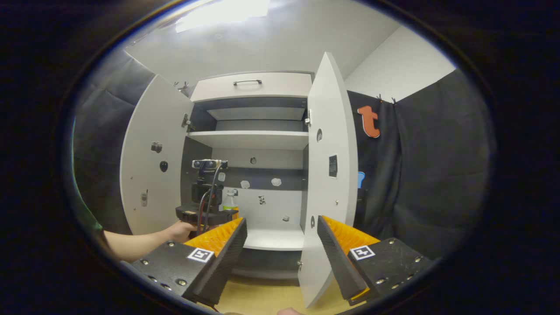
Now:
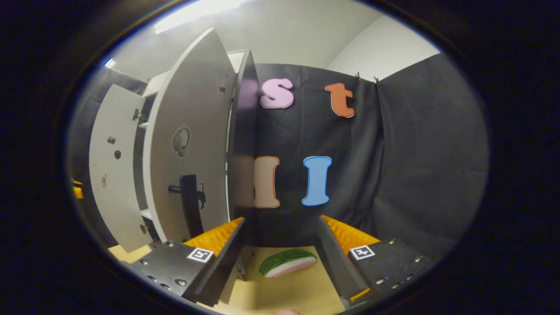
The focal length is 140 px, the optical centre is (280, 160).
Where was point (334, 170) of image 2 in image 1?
[366, 183]
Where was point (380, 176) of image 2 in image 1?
[399, 186]
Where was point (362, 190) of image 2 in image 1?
[385, 198]
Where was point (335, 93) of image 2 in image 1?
[365, 115]
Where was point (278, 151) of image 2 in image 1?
hidden
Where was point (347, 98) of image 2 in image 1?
[374, 120]
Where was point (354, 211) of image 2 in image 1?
[380, 216]
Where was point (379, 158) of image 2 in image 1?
[398, 171]
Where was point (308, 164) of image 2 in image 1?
hidden
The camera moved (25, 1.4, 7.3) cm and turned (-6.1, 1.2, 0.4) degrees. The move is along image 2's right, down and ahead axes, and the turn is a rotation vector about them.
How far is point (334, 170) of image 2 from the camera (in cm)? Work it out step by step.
Match in image 1: (366, 183)
Lens distortion: too large to triangulate
Depth by eye ~ 74.7 cm
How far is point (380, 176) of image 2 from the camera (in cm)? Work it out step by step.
Match in image 1: (399, 186)
Lens distortion: too large to triangulate
Depth by eye ~ 76.0 cm
